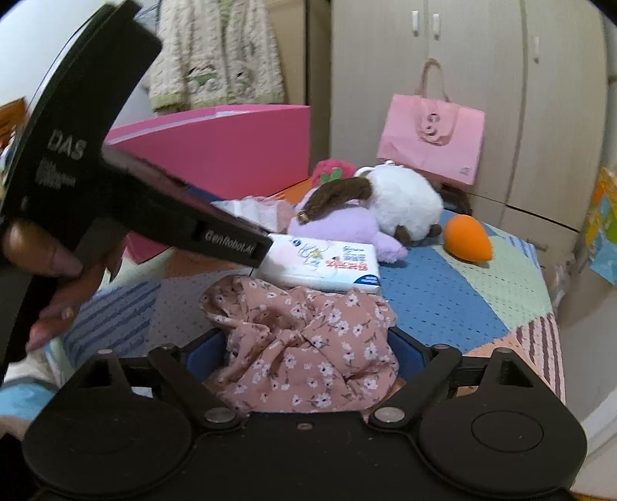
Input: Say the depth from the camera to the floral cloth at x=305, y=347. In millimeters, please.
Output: 111
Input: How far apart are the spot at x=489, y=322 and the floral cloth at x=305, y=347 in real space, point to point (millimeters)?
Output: 148
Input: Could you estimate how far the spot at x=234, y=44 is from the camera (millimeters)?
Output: 850
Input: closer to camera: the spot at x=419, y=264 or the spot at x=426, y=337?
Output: spot at x=426, y=337
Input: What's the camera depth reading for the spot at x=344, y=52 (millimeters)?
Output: 828
